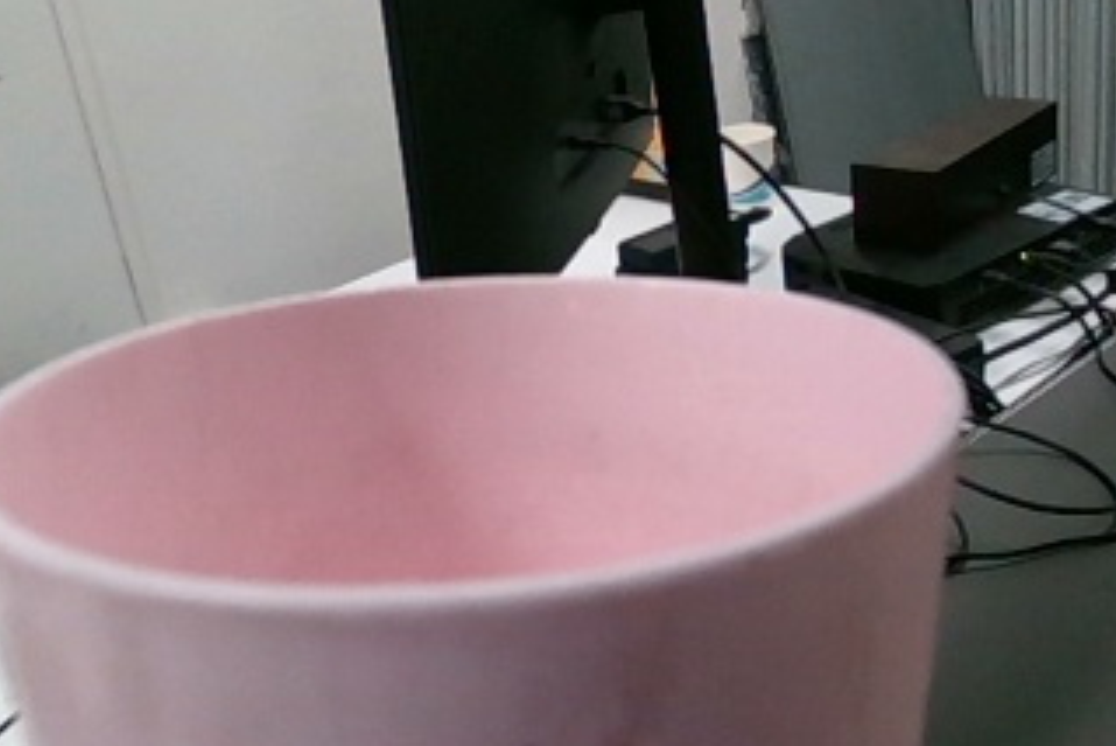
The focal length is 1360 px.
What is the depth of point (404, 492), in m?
0.16
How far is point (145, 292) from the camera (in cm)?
236.3
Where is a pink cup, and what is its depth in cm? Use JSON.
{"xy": [470, 625], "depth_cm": 8.4}
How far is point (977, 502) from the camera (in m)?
0.84
